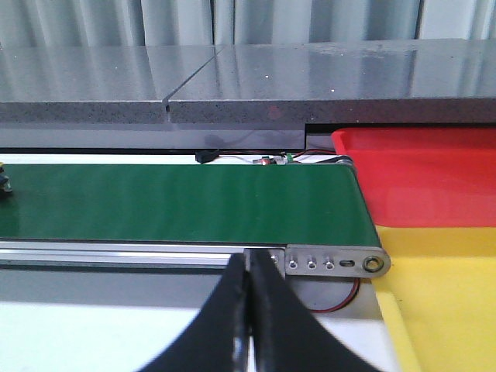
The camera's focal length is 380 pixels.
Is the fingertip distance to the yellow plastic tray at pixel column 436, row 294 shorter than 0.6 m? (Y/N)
Y.
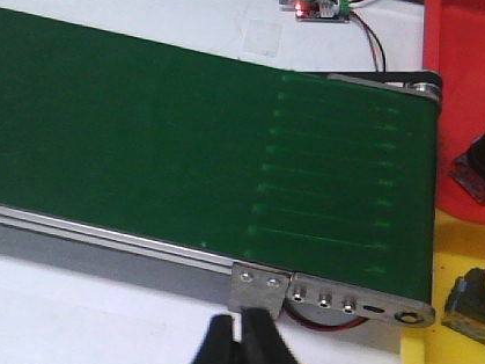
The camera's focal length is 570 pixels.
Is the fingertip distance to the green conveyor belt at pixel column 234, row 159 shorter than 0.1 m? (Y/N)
N.
